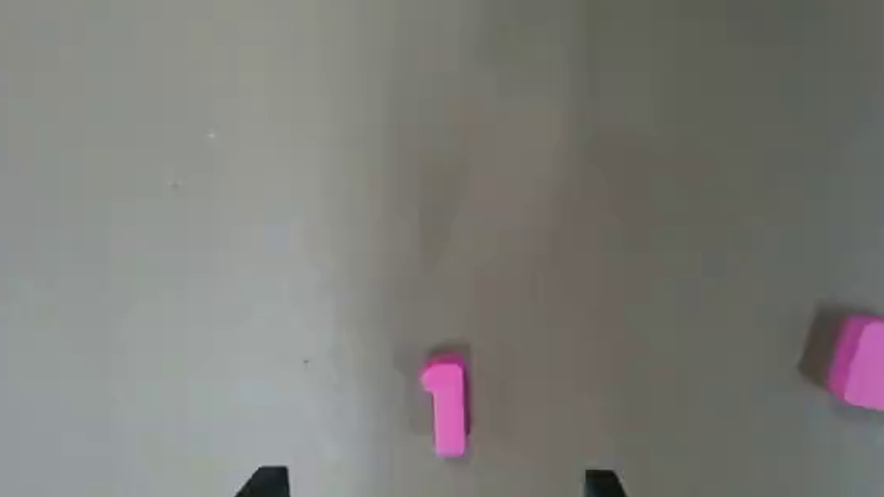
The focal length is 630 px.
<question>Find any block. Give the pixel, then the depth in mm. Not visible? Then just say n/a.</question>
<answer>x=871, y=363, 230 mm</answer>
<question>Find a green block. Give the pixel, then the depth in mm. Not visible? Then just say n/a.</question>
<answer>n/a</answer>
